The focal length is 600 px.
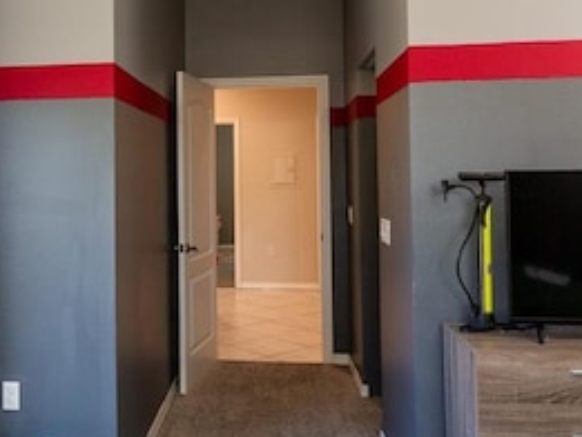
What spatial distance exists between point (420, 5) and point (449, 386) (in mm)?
1456

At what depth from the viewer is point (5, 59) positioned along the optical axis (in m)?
2.33

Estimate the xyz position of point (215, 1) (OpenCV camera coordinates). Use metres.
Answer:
(-0.60, -1.69, 4.49)

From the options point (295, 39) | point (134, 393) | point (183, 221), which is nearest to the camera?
point (134, 393)

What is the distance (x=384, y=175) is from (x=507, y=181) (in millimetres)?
856

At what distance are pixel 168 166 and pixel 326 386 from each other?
177 cm

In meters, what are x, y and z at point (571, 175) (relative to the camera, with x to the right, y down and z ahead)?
(0.94, -0.17, 2.30)

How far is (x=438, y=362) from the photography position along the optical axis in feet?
8.41

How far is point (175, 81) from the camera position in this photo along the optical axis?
3.83 m

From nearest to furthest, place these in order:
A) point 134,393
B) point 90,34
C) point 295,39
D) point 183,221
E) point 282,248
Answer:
point 90,34 → point 134,393 → point 183,221 → point 295,39 → point 282,248

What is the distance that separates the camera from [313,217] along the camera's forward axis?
23.8 feet

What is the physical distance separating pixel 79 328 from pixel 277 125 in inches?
196

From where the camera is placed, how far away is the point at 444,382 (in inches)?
99.2

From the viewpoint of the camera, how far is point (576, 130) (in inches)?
99.1

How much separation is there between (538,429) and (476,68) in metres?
1.28

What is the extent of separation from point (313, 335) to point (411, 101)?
11.0ft

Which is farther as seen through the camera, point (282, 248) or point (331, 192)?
point (282, 248)

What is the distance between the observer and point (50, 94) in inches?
92.8

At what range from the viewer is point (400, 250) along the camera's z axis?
2748 mm

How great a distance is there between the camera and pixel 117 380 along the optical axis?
8.25 feet

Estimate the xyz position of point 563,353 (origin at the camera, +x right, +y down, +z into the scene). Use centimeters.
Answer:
(84, 41, 218)

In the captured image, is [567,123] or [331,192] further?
[331,192]
